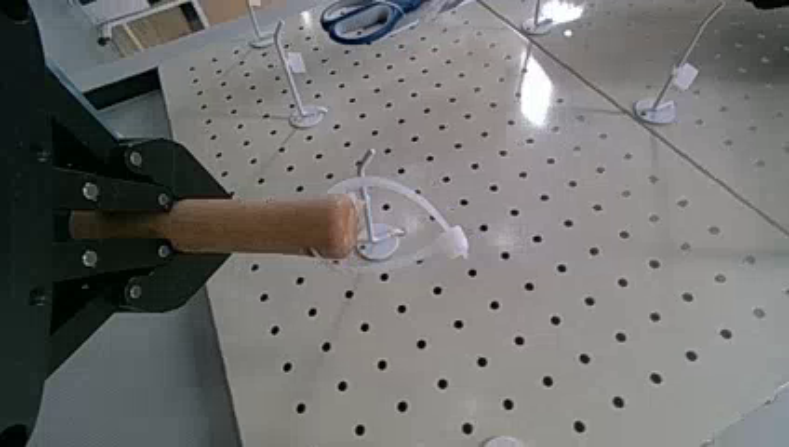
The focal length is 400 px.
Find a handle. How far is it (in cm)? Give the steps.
Pixel: (252, 228)
Opposite edges: (214, 200), (214, 252)
Size in pixels = 252 - 200 = 52 px
Actual size ≈ 1.5 cm
Distance = focal length × actual size / size in pixels = 400 × 1.5 / 52 = 11.5 cm
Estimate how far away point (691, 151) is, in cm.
33.7
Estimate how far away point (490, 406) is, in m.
0.243
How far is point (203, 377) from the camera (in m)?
0.300
